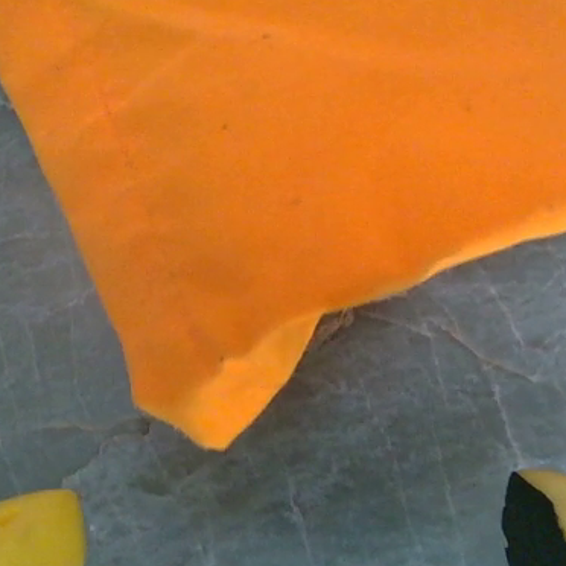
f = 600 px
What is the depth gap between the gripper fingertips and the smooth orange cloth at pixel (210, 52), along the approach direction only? Roughly 7.2 cm ahead of the tips.
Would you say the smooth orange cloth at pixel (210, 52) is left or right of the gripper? Left, as far as I can tell.
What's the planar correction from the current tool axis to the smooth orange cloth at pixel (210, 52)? It's 1.8 cm to the left and 6.0 cm up.
